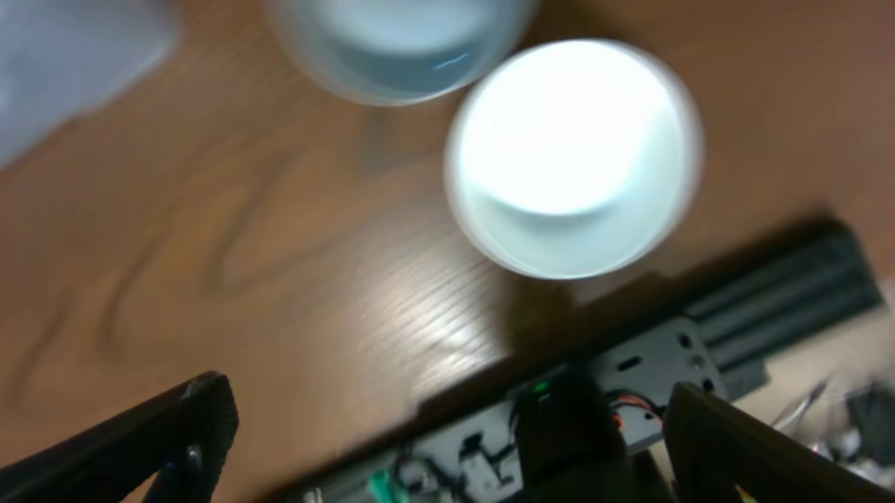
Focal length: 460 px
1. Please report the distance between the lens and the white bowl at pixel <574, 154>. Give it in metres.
0.270 metres
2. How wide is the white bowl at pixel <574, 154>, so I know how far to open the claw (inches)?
5.9 inches
